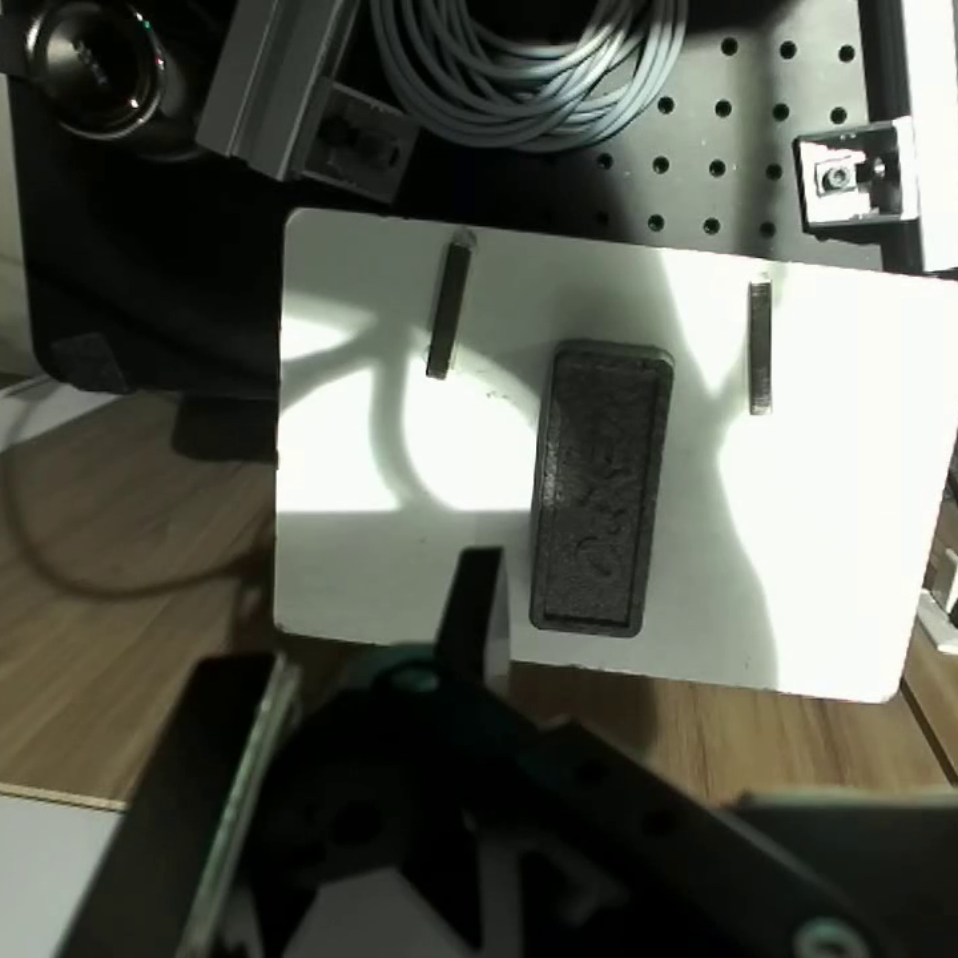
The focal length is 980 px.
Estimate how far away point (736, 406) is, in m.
0.433
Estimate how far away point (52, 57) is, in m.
0.411
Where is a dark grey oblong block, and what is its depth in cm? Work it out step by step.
Location: (611, 381)
Opposite edges: (578, 632), (613, 344)
Size in pixels = sqrt((613 - 578)**2 + (632 - 344)**2) = 290 px
True size ~ 13.1 cm
Depth = focal length * true size / size in pixels = 980 * 13.1 / 290 = 44.3 cm
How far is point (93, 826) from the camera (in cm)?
55.0
